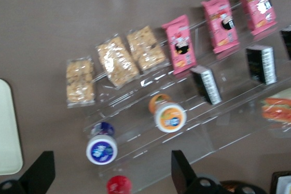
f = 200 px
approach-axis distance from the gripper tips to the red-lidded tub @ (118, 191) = 19cm
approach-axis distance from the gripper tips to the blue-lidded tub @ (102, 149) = 20cm
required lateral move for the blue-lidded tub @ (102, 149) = left
